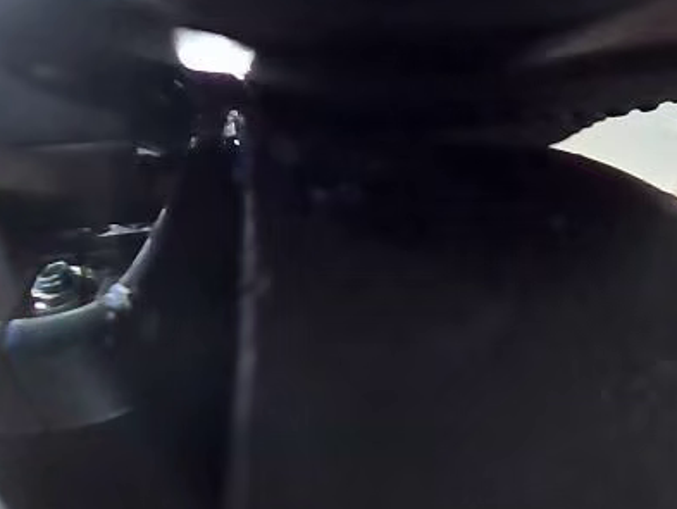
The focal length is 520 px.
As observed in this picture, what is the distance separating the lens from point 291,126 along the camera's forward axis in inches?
2.53

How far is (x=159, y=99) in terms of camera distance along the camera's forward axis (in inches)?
2.88

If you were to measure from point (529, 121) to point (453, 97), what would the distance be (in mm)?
13

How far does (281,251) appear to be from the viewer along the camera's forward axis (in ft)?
0.20

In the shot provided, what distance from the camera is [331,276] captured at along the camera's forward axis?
2.39 inches

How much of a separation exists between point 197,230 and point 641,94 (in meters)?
0.06

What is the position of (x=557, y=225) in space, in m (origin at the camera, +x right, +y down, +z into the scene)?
(0.028, -0.004, 0.066)

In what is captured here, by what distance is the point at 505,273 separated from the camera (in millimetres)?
62

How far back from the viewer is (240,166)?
2.74 inches

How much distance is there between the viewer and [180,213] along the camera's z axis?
0.06 metres

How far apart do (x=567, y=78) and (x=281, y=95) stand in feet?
0.11

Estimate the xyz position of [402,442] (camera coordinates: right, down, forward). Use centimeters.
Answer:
(0.6, 1.9, 5.3)

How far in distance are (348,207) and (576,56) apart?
3.3 centimetres

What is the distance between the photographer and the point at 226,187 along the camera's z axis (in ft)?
0.22

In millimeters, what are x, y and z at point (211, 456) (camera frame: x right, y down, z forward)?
(-13, 20, 53)

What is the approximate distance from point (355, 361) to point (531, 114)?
0.123ft

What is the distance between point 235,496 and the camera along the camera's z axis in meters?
0.05
